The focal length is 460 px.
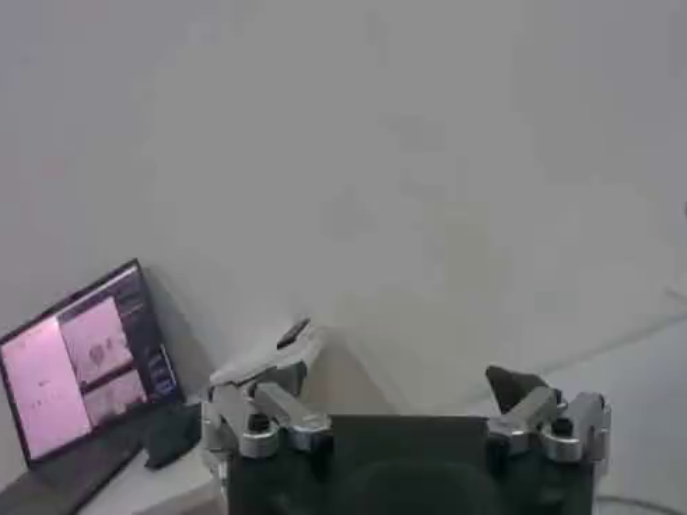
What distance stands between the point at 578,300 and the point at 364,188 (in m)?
0.345

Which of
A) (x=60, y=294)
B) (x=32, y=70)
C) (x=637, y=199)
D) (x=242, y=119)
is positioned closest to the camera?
(x=637, y=199)

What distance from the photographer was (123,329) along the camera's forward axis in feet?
2.615

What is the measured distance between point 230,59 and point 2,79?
0.405 m

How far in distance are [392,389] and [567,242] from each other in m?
0.349

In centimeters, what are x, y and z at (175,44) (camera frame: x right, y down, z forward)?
(-24.6, -31.5, 69.6)

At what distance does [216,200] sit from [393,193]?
0.928 ft

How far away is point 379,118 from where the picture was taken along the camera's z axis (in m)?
0.642

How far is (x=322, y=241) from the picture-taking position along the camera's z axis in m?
0.709

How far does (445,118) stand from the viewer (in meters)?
0.618

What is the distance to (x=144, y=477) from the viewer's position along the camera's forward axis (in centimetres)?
51.4

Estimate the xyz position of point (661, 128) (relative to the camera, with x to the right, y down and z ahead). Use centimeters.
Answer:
(39.8, -16.2, 54.8)

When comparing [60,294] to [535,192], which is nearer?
[535,192]

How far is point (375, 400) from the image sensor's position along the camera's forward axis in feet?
2.460

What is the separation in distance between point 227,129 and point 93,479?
0.500 metres

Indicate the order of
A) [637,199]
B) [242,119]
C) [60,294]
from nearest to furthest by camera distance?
[637,199]
[242,119]
[60,294]

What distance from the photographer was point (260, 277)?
75.1 cm

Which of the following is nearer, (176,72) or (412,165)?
(412,165)

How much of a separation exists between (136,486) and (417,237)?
0.458 meters

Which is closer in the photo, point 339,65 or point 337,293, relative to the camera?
point 339,65

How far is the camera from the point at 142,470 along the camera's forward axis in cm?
54.6

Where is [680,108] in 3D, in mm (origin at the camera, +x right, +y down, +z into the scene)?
(415, -183, 536)

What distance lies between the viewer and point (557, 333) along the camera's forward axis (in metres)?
0.650
